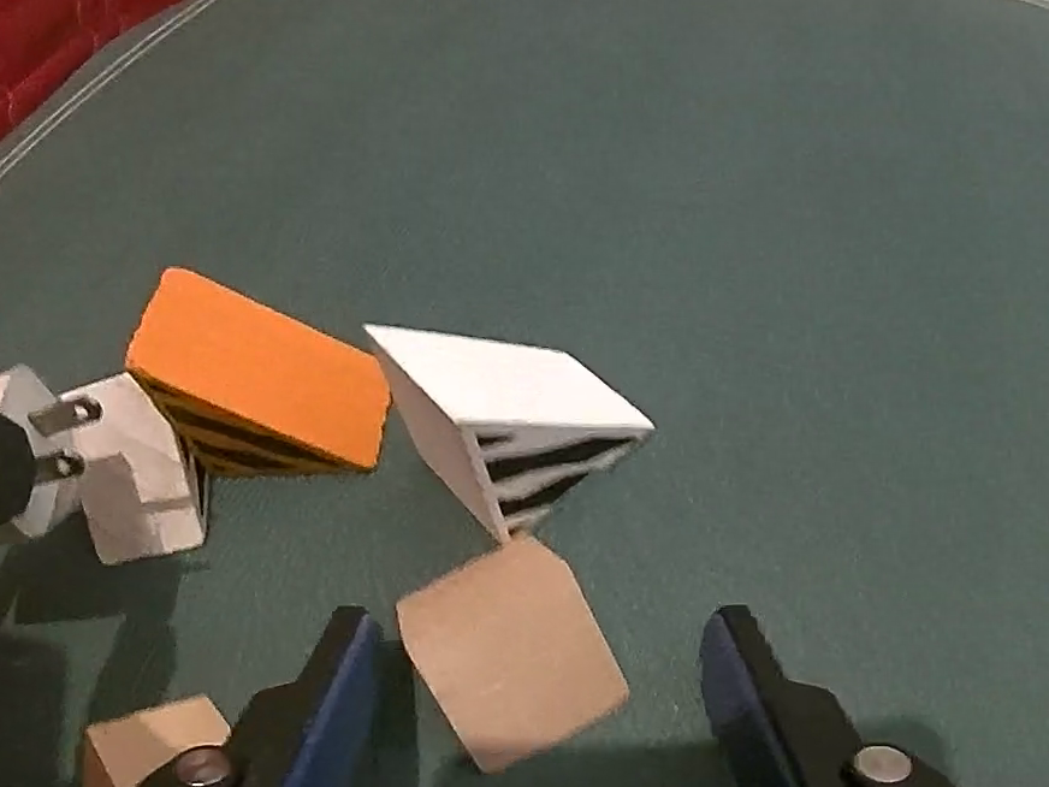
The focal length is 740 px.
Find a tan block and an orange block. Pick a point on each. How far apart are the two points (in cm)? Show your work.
Tan block: at (507, 643), depth ≈ 11.3 cm
Orange block: at (259, 392), depth ≈ 14.5 cm
Difference in the image plane ≈ 6.7 cm
Depth difference = 14.5 - 11.3 = 3.2 cm
Straight-line distance = √(difference in the image plane² + depth difference²) = √(6.7² + 3.2²) = 7.4 cm
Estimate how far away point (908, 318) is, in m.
0.164
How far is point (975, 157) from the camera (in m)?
0.202
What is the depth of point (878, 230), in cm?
18.4
